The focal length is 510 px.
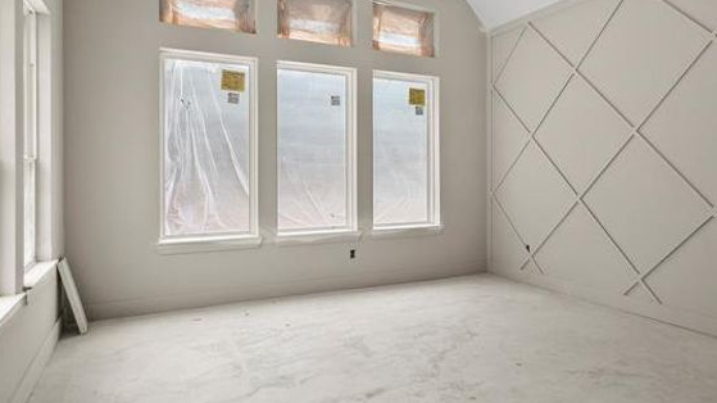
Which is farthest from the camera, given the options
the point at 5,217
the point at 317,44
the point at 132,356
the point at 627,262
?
the point at 317,44

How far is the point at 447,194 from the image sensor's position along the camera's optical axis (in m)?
5.13

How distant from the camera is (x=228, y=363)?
301 cm

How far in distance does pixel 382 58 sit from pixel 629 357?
10.6 ft

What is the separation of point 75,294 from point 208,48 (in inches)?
80.7

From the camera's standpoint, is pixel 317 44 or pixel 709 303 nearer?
pixel 709 303

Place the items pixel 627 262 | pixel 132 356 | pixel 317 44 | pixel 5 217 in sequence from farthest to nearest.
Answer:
pixel 317 44 > pixel 627 262 > pixel 132 356 > pixel 5 217

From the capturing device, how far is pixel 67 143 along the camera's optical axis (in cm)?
383

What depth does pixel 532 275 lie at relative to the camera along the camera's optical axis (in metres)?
4.76

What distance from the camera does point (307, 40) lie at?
4486 mm

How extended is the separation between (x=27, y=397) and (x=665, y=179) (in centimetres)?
404

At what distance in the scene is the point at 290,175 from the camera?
454cm

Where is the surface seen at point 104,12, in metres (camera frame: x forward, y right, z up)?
(3.86, -1.84, 1.40)

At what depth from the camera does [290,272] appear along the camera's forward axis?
14.8 feet

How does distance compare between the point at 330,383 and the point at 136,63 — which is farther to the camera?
the point at 136,63

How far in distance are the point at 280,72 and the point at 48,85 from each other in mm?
1732

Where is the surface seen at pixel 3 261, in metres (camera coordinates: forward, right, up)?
(2.46, -1.58, -0.26)

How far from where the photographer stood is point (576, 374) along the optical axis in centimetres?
269

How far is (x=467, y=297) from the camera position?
171 inches

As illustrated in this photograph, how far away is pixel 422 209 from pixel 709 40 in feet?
9.36

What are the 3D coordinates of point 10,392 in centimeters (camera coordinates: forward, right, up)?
(238, -148, -81)

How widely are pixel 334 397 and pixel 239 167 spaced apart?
238 cm

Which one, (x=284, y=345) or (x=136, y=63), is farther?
(x=136, y=63)
